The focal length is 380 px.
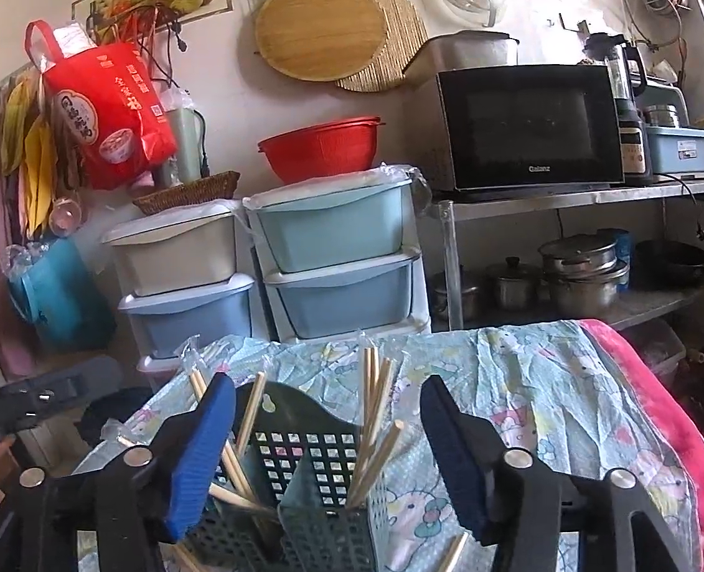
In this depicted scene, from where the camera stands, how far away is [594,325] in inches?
22.75

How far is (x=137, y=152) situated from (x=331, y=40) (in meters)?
0.606

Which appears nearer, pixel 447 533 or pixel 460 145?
pixel 447 533

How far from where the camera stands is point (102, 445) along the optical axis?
0.451 metres

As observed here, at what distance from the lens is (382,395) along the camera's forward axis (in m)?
0.254

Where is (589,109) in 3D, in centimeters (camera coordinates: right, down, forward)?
(49.4, -35.9, 61.2)

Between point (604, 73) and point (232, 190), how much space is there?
888mm

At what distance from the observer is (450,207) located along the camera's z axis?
0.718 meters

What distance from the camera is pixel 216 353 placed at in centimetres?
69.2

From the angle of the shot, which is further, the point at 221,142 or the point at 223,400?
the point at 221,142

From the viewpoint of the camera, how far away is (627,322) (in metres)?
0.846

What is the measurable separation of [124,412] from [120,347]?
0.228 m

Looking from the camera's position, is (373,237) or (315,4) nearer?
(373,237)

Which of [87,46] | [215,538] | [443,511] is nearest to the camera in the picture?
[215,538]

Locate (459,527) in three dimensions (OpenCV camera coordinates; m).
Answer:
(0.098, 0.210, 0.277)

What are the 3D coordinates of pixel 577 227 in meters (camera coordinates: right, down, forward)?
(0.791, -0.203, 1.159)

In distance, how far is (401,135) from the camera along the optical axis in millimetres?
1040

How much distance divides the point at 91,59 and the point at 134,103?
0.183 meters

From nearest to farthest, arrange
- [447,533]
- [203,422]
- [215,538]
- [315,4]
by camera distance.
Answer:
[203,422] → [215,538] → [447,533] → [315,4]

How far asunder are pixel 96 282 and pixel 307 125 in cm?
82.4

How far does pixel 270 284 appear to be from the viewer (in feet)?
2.629

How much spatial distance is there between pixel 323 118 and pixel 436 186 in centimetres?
39.4

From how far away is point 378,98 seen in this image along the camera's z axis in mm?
1007
